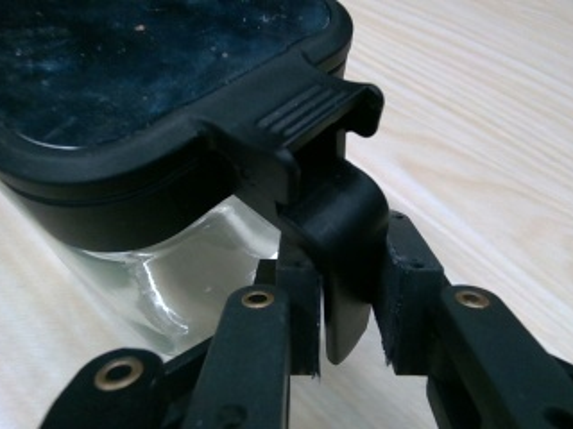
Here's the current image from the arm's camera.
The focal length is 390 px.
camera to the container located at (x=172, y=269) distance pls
Approximately 135 mm.

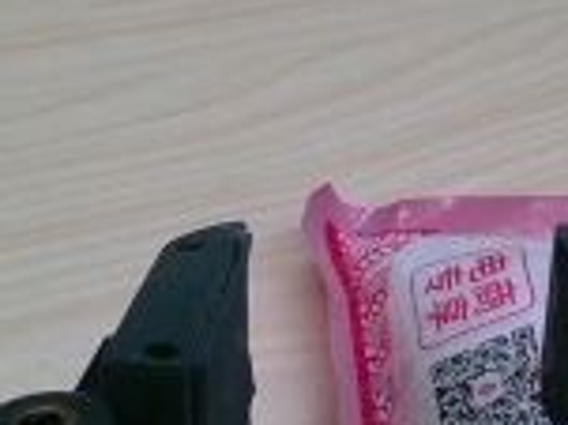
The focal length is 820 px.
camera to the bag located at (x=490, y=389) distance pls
Approximately 141 mm.

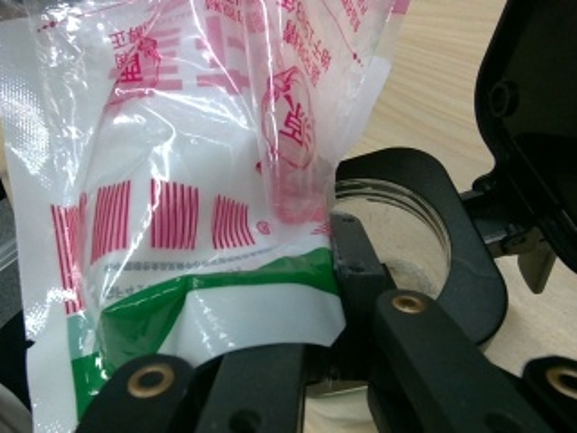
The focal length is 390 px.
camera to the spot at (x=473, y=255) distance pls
Approximately 110 mm.

